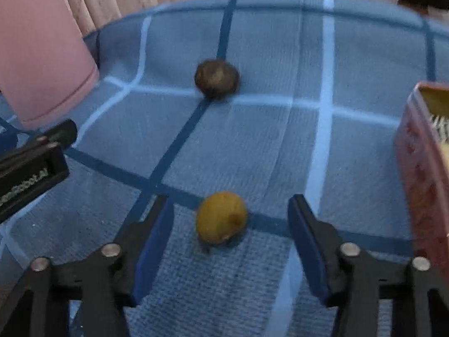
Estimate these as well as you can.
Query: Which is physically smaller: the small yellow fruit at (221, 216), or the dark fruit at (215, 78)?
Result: The small yellow fruit
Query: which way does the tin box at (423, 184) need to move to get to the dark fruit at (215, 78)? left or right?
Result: Left
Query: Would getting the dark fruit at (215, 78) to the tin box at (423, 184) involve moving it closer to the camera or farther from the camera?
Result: Closer
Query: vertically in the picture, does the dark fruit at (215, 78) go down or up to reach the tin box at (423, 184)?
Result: Down
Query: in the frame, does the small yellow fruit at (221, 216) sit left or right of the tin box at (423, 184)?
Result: Left
